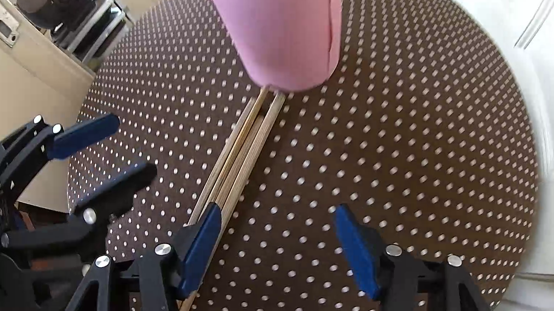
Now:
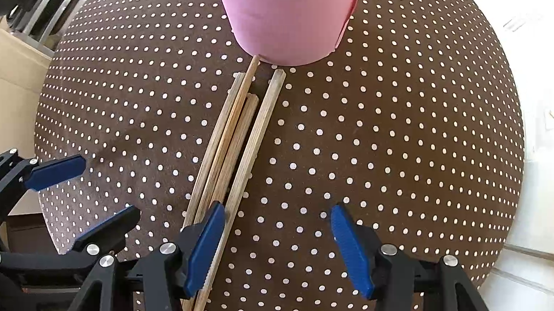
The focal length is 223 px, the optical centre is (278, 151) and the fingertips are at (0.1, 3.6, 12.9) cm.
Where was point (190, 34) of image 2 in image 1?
[211, 66]
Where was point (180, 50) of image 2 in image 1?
[202, 78]
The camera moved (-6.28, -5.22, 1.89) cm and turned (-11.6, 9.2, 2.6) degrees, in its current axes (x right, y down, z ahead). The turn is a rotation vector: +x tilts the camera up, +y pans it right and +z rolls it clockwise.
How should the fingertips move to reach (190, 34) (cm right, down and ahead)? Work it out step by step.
Match in image 1: (211, 66)
Lens distortion: too large to triangulate
Depth ≈ 12.2 cm
Right of the camera ≈ -5.7 cm
Down from the camera ≈ -7.6 cm
Offset = (right, down, depth) − fingertips = (-5.7, -7.6, 12.2) − (0.1, 3.6, 12.9) = (-5.8, -11.2, -0.7) cm
Between the fingers? no
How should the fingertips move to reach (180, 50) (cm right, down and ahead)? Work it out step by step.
Match in image 1: (202, 78)
Lens distortion: too large to triangulate
Depth ≈ 12.1 cm
Right of the camera ≈ -6.2 cm
Down from the camera ≈ -6.4 cm
Offset = (right, down, depth) − fingertips = (-6.2, -6.4, 12.1) − (0.1, 3.6, 12.9) = (-6.3, -10.0, -0.8) cm
Between the fingers? no
